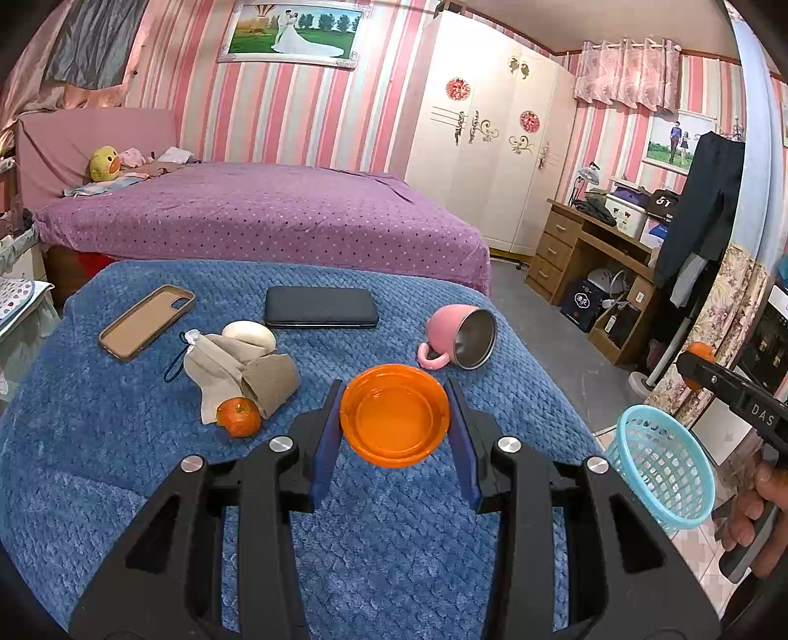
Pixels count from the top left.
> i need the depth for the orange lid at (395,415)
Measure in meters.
Around 0.111 m.
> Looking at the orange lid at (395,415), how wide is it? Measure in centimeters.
Around 3.9 cm.
